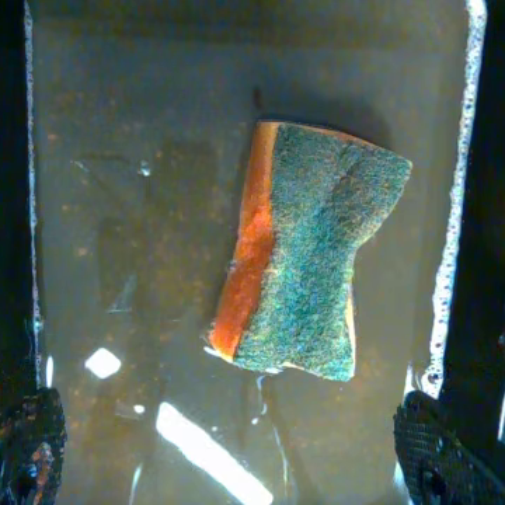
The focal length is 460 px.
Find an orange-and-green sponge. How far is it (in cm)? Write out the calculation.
Location: (305, 253)
Opposite edges: (282, 369), (336, 132)
Size in pixels = sqrt((336 - 282)^2 + (369 - 132)^2) = 243 px
True size ≈ 8.7 cm
Distance from the camera = focal length * true size / size in pixels = 460 * 8.7 / 243 = 16.5 cm
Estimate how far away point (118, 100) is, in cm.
16.9
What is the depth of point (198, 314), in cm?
18.9
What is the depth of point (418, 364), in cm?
20.6
